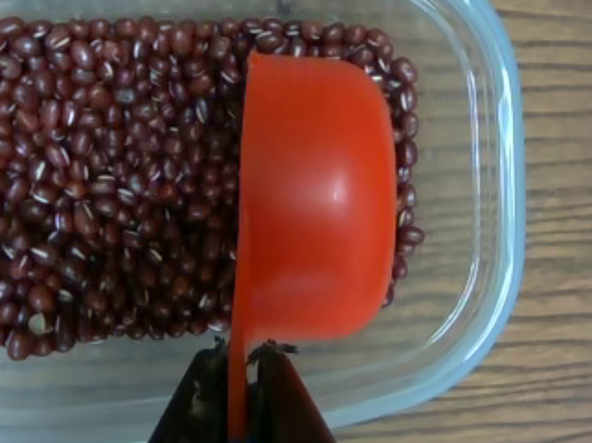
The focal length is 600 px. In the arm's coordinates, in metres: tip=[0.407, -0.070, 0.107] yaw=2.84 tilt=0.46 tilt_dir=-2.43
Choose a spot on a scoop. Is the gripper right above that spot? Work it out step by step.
Scoop: at (317, 239)
Spot straight below the gripper: (188, 274)
Error right in the picture ~ 0.016 m
Error up in the picture ~ 0.020 m
Picture right, in the arm's axes = (cos(yaw), sin(yaw)) = (cos(2.84), sin(2.84)) = (-0.955, 0.297)
Picture up, in the arm's axes = (-sin(yaw), cos(yaw)) = (-0.297, -0.955)
Move = error right * picture right + error up * picture up = 0.016 * (-0.955, 0.297) + 0.020 * (-0.297, -0.955) = (-0.021, -0.014) m
Goal = tip + move = (0.407, -0.070) + (-0.021, -0.014) = (0.386, -0.084) m
Length of the move = sqrt((-0.021)**2 + (-0.014)**2) = 0.025 m
Lined up (within 0.02 m)? 0.025 >= 0.02, so no
